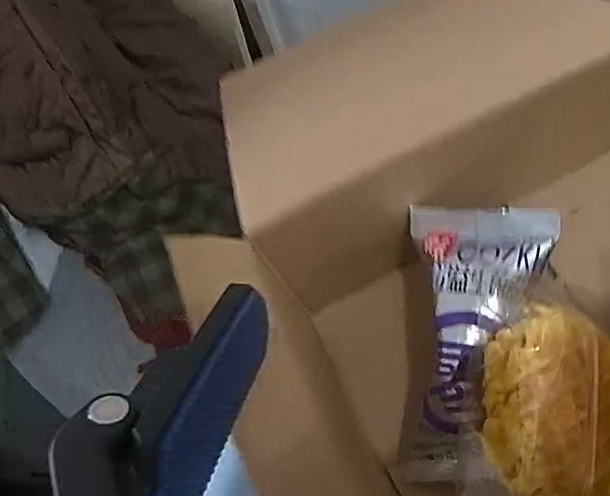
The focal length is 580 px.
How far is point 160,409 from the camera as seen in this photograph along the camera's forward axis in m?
0.086

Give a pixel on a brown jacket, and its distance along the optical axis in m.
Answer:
[5,48], 0.530 m

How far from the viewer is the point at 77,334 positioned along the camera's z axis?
0.656m

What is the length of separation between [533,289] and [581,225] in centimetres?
7.6

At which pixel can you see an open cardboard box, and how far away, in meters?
(443, 104), 0.240 meters

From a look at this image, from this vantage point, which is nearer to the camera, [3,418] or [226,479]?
[226,479]

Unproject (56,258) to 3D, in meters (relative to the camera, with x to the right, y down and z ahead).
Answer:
(-0.310, 0.024, 0.666)

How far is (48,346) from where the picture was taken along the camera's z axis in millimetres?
638

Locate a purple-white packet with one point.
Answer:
(480, 283)

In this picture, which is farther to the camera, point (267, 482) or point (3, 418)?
point (3, 418)

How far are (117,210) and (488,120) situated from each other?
0.544m

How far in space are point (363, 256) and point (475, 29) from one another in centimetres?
14.8

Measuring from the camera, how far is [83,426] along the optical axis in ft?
0.267

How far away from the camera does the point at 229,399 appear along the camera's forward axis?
102 mm

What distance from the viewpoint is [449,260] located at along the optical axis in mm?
233

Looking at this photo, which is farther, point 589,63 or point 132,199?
point 132,199

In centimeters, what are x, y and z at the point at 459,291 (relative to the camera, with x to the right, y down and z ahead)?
(6.1, 1.8, 22.3)

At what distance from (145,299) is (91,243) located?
3.79 inches

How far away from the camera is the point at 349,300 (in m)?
0.295

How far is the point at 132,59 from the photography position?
683mm
